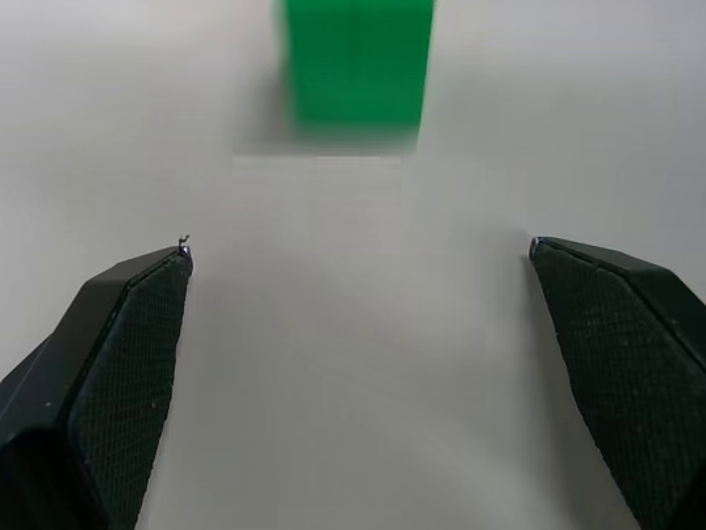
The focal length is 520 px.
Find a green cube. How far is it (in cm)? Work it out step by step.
Location: (359, 23)
Edges: (284, 27), (430, 27)
Size in the image = 430 - 284 = 146 px
Real size ≈ 3.0 cm
Distance = focal length * real size / size in the image = 520 * 3.0 / 146 = 10.7 cm
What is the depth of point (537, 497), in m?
0.080
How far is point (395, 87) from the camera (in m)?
0.115
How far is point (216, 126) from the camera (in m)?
0.126
